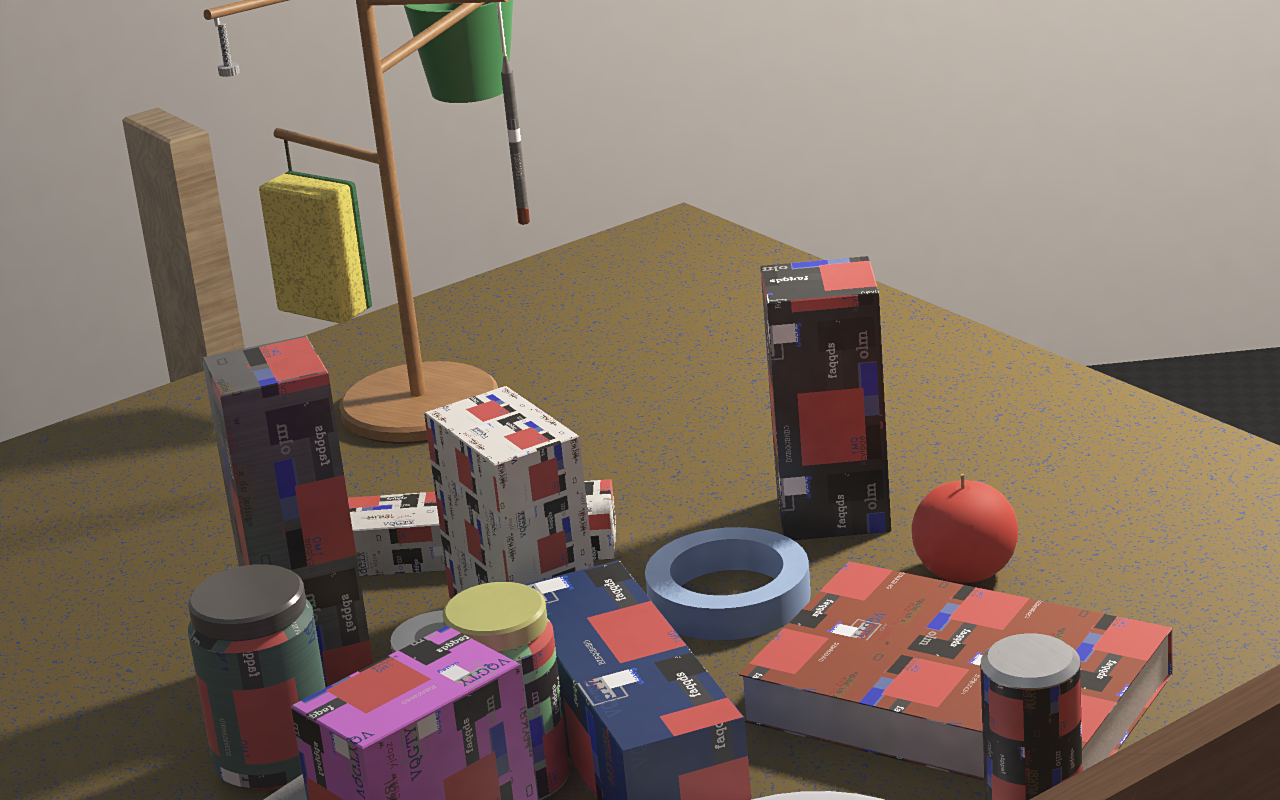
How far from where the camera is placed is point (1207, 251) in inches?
158.18

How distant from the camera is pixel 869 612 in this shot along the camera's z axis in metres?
1.632

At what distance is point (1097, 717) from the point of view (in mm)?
1502

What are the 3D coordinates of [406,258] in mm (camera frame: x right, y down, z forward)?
(-179, -109, 1983)

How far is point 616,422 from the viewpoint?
6.527 ft

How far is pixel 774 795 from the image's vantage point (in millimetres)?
1492

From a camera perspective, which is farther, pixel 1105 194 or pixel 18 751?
pixel 1105 194

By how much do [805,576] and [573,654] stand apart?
0.724 feet

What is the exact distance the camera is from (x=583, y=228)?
12.984ft

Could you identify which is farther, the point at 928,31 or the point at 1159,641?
the point at 928,31

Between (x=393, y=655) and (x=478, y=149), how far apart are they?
101.21 inches

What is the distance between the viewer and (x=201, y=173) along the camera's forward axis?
131.22 inches

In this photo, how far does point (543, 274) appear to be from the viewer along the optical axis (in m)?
2.269

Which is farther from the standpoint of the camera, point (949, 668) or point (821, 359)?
point (821, 359)

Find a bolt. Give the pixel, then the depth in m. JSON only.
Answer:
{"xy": [227, 65], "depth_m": 1.780}

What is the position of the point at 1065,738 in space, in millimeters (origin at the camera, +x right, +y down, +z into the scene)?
(227, 181, 1379)

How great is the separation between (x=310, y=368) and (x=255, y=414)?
44mm

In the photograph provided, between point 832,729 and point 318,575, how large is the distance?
0.340 meters
